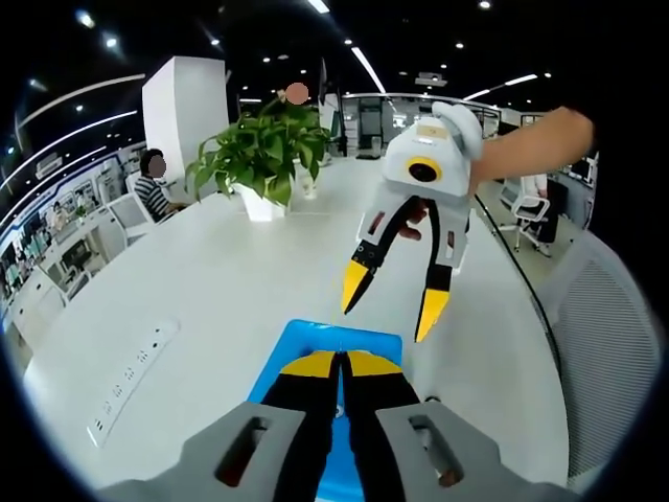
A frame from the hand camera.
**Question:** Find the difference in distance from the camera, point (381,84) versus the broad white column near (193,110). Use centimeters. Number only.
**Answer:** 228.8

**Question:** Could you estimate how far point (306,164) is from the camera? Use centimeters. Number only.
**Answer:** 51.5

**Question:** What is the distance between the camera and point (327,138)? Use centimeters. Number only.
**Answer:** 53.1

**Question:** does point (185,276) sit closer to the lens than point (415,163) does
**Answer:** no

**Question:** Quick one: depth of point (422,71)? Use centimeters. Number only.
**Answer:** 369.1

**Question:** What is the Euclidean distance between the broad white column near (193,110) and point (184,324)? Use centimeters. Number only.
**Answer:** 323.4

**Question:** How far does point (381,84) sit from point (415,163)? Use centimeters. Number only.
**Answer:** 602.8

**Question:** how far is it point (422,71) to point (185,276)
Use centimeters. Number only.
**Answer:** 596.2

